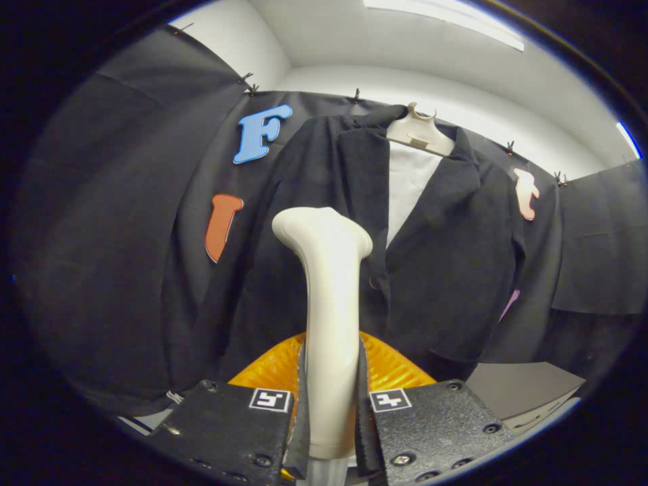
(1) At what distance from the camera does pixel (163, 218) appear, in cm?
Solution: Somewhere near 70.6 centimeters.
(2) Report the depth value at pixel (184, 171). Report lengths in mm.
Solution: It's 750 millimeters away.
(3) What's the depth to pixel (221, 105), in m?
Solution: It's roughly 0.819 meters from the lens.
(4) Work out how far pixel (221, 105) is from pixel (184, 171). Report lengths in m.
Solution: Somewhere around 0.461 meters.
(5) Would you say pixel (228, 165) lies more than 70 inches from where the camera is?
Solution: Nope
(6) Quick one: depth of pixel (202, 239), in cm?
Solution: That's 82.0 centimeters.
